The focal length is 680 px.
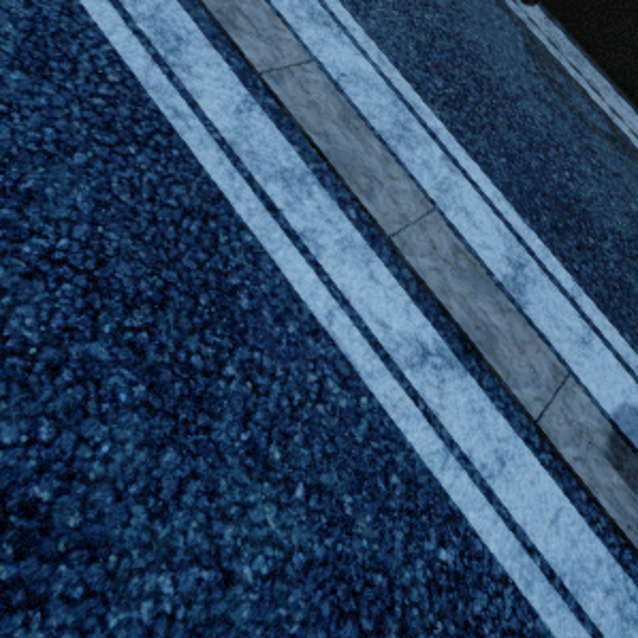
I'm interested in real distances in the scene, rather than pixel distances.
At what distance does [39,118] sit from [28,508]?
5.46 ft

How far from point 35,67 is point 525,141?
12.9 feet

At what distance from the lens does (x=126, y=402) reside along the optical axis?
255 cm

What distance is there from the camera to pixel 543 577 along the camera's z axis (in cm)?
338

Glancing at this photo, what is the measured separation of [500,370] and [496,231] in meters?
1.13

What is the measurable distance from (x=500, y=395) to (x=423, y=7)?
363 centimetres

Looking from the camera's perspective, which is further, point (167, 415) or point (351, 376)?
point (351, 376)

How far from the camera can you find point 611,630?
347 centimetres

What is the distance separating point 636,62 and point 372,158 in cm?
473

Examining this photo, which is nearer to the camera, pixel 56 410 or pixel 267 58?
pixel 56 410

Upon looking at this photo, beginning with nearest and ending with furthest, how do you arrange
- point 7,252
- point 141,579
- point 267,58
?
point 141,579
point 7,252
point 267,58

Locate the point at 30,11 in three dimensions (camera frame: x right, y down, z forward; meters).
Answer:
(-1.44, -1.53, 3.12)

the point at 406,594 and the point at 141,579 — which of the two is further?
the point at 406,594

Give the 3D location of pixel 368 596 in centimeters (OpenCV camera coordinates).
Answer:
(17, 103, 280)

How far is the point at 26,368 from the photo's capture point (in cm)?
239

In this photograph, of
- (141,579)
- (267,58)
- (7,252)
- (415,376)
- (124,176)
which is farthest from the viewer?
(267,58)

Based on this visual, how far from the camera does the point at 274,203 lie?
349 centimetres

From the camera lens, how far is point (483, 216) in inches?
181

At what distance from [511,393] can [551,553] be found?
2.61ft

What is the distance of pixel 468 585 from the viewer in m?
3.10

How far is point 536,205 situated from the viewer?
16.7 ft

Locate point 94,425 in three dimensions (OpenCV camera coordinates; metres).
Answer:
(-0.80, 0.36, 2.44)

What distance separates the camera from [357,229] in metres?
3.83
